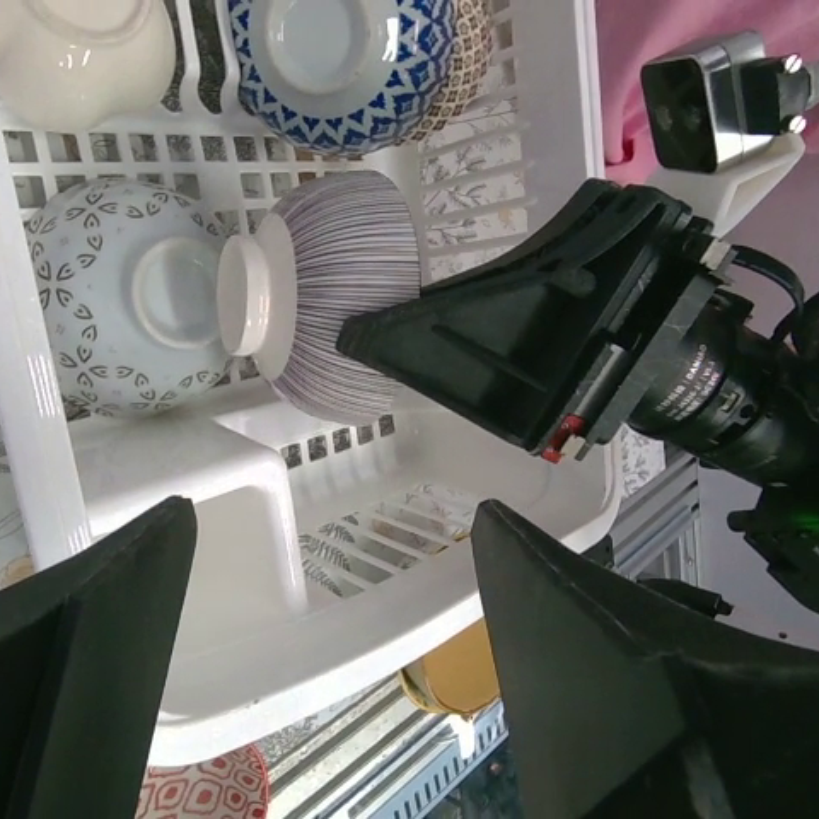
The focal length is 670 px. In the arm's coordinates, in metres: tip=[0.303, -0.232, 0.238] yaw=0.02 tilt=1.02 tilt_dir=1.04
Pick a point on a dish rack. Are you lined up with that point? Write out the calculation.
Dish rack: at (360, 493)
Where the gripper would land, going straight down: (34, 433)
Gap right in the picture ≈ 0.195 m
Gap up in the picture ≈ -0.049 m
Picture right, in the arm's axes = (cos(yaw), sin(yaw)) = (cos(0.02), sin(0.02)) = (1.000, 0.020)
Picture up, in the arm's axes = (-sin(yaw), cos(yaw)) = (-0.020, 1.000)
Move = gap right * picture right + gap up * picture up = 0.195 * (1.000, 0.020) + (-0.049) * (-0.020, 1.000) = (0.196, -0.045) m
New position = tip + move = (0.303, -0.232) + (0.196, -0.045) = (0.499, -0.277) m
Length of the move = sqrt(0.196^2 + (-0.045)^2) = 0.201 m
Lined up (within 0.02 m)? 0.201 >= 0.02, so no
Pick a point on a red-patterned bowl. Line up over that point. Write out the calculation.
Red-patterned bowl: at (227, 785)
Where the gripper would land, going straight down: (34, 433)
Gap right in the picture ≈ 0.074 m
Gap up in the picture ≈ -0.184 m
Picture right, in the arm's axes = (cos(yaw), sin(yaw)) = (cos(0.02), sin(0.02)) = (1.000, 0.020)
Picture up, in the arm's axes = (-sin(yaw), cos(yaw)) = (-0.020, 1.000)
Move = gap right * picture right + gap up * picture up = 0.074 * (1.000, 0.020) + (-0.184) * (-0.020, 1.000) = (0.078, -0.183) m
New position = tip + move = (0.303, -0.232) + (0.078, -0.183) = (0.381, -0.415) m
Length of the move = sqrt(0.078^2 + (-0.183)^2) = 0.199 m
Lined up before the move (within 0.02 m)? 0.199 >= 0.02, so no
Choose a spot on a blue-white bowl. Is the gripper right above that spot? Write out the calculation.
Blue-white bowl: at (340, 75)
Where the gripper would land, going straight down: (34, 433)
Gap right in the picture ≈ 0.104 m
Gap up in the picture ≈ 0.163 m
Picture right, in the arm's axes = (cos(yaw), sin(yaw)) = (cos(0.02), sin(0.02)) = (1.000, 0.020)
Picture up, in the arm's axes = (-sin(yaw), cos(yaw)) = (-0.020, 1.000)
Move = gap right * picture right + gap up * picture up = 0.104 * (1.000, 0.020) + 0.163 * (-0.020, 1.000) = (0.101, 0.165) m
New position = tip + move = (0.303, -0.232) + (0.101, 0.165) = (0.404, -0.067) m
Length of the move = sqrt(0.101^2 + 0.165^2) = 0.193 m
Lined up (within 0.02 m)? 0.193 >= 0.02, so no
